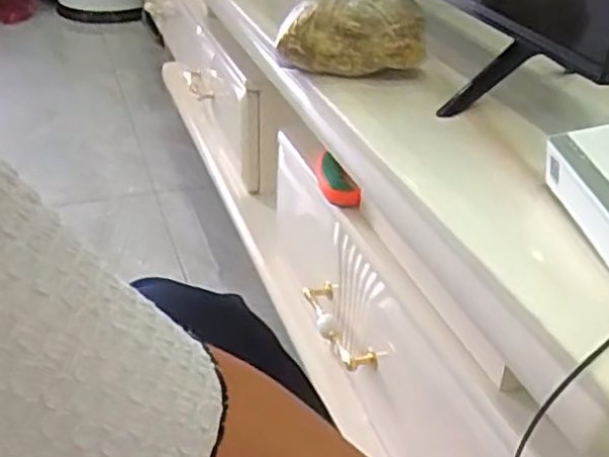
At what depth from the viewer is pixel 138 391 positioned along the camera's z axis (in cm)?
22.8

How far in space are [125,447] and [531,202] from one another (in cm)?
38.4

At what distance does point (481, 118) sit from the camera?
647 mm

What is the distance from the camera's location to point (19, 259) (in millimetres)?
201

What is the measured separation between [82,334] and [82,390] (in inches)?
0.68

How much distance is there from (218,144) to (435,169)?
3.025 feet

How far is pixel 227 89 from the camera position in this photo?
133.3 cm

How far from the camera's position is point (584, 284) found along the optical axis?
42.6 centimetres

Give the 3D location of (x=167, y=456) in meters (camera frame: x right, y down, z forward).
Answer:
(-0.047, 0.079, 0.239)

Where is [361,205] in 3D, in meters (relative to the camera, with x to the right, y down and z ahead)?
(0.065, -0.026, 0.778)

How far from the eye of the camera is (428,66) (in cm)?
73.1

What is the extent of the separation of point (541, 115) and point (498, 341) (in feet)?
0.978

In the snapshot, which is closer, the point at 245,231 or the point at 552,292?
the point at 552,292

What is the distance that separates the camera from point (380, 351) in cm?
74.9

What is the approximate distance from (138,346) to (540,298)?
27.3cm

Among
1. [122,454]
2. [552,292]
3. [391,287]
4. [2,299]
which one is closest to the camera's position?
[2,299]

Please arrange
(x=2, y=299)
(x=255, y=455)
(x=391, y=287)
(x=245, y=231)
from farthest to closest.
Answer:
1. (x=245, y=231)
2. (x=391, y=287)
3. (x=255, y=455)
4. (x=2, y=299)

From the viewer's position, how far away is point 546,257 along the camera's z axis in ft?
1.493

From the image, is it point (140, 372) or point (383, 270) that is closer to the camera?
point (140, 372)

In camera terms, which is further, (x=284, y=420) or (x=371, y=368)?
(x=371, y=368)

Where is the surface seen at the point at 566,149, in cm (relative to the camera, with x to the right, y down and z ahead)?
(19.0, -5.7, 49.1)

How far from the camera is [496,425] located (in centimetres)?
52.7

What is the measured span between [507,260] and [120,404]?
30.7 centimetres
